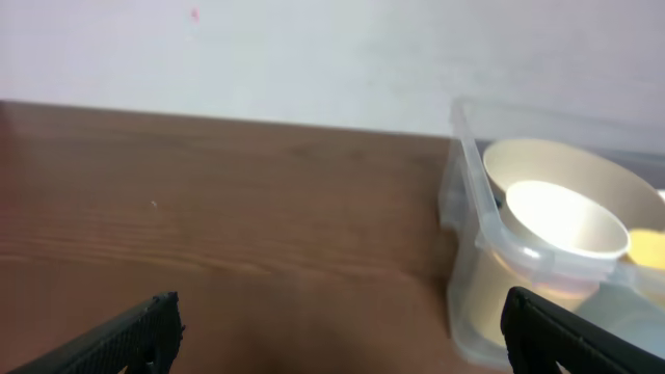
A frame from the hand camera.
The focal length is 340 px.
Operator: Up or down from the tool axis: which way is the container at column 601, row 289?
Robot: down
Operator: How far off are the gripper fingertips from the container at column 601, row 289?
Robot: about 190 millimetres
